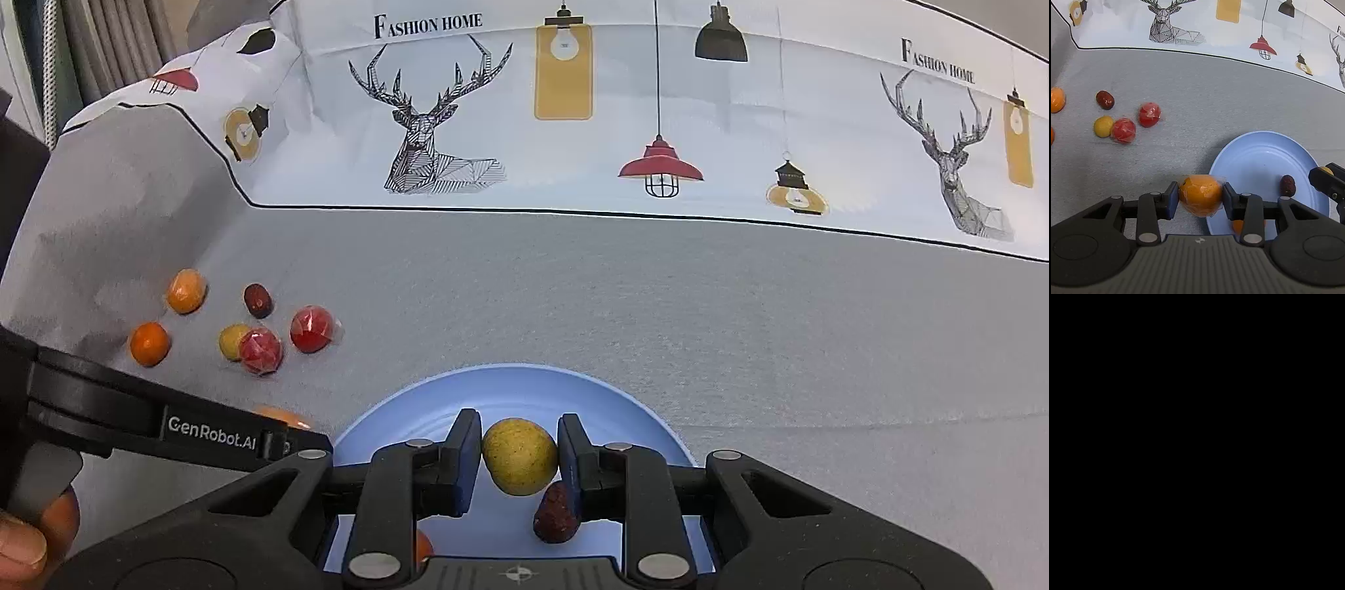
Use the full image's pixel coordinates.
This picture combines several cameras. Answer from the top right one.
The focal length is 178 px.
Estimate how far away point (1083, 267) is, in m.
0.037
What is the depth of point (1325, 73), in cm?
43.6
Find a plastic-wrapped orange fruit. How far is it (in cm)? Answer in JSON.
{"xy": [1201, 198], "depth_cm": 12.7}
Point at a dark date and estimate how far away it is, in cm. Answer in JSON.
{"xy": [1104, 99], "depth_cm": 21.7}
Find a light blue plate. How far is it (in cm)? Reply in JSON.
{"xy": [1266, 155], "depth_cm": 24.6}
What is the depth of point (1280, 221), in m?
0.079
